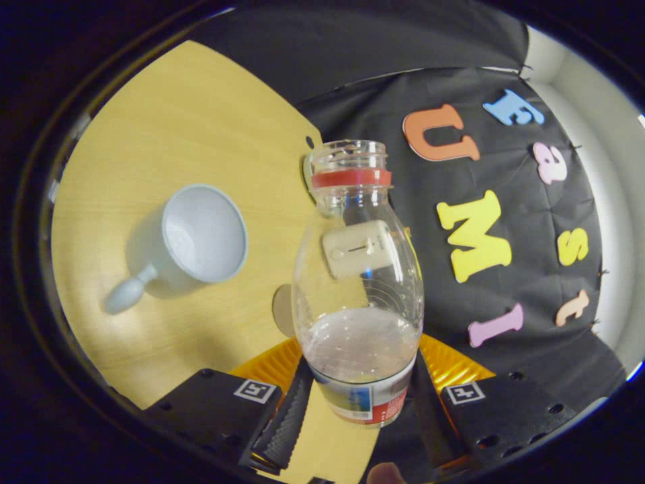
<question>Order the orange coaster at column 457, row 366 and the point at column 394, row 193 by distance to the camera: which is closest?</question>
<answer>The nearer one is the orange coaster at column 457, row 366.</answer>
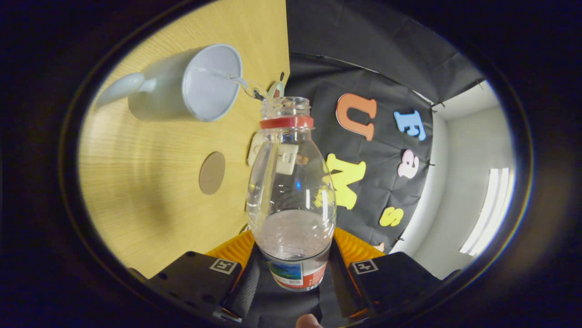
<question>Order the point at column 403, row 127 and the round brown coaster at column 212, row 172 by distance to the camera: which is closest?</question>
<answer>The nearer one is the round brown coaster at column 212, row 172.</answer>
